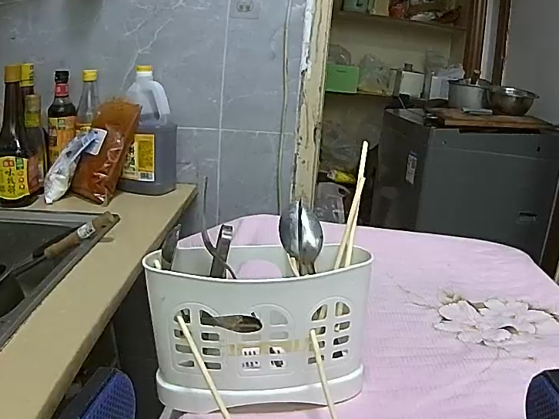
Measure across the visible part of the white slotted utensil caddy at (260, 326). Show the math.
Actual span: about 17.7 cm
Endpoints: (154, 331), (365, 322)
Apparent span = sqrt((365 - 154)^2 + (331 - 322)^2) = 211 px
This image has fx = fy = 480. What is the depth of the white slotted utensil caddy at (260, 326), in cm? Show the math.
Distance = focal length * actual span / apparent span = 480 * 17.7 / 211 = 40.3 cm
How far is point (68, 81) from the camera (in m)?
0.843
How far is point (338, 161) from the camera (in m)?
2.234
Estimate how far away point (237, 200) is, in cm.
100.3
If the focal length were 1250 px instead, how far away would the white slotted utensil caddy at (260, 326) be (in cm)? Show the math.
Distance = focal length * actual span / apparent span = 1250 * 17.7 / 211 = 104.9 cm
